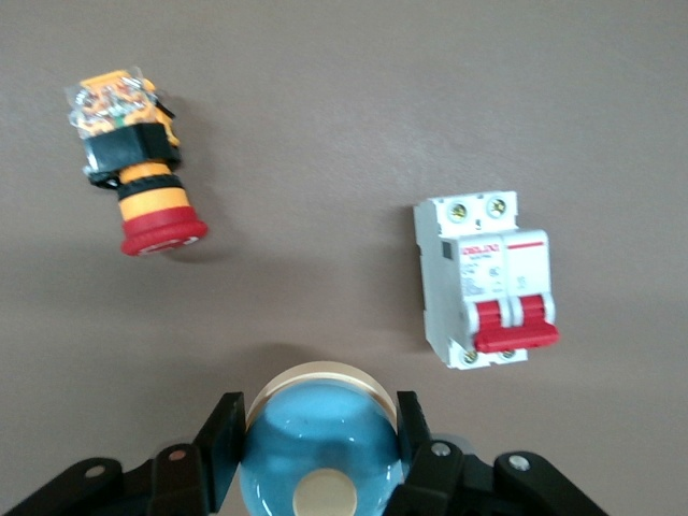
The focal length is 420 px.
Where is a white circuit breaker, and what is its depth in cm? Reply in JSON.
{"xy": [486, 266], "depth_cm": 15.7}
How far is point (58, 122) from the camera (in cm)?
20.0
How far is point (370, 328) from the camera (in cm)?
22.2
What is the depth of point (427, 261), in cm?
20.3
